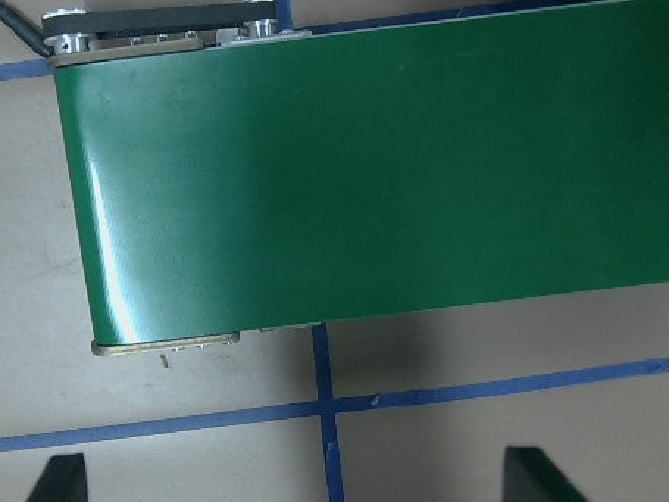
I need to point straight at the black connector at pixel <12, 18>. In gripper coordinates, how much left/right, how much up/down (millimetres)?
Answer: You'd move 148 millimetres left and 149 millimetres up.
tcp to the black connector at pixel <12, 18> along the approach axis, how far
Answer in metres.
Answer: Approximately 0.265 metres.
